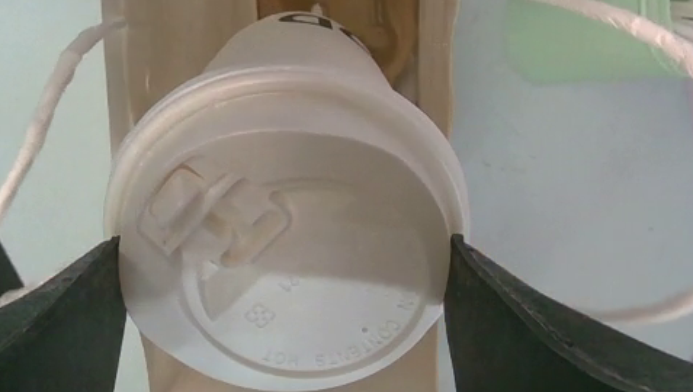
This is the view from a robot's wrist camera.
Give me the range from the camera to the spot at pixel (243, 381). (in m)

0.158 m

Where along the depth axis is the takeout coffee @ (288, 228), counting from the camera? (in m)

0.143 m

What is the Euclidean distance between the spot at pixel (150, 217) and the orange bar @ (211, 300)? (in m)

I can't tell, because I don't see any orange bar.

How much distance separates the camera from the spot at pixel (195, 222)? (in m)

0.139 m

